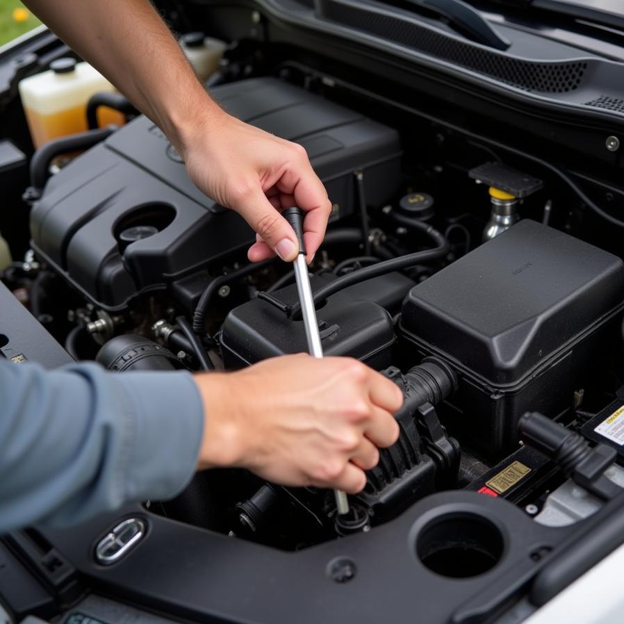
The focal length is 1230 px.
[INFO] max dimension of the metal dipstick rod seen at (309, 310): 0.33m
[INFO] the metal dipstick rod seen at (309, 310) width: 0.01m
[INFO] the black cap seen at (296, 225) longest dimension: 0.06m
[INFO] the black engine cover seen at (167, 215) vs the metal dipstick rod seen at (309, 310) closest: The metal dipstick rod
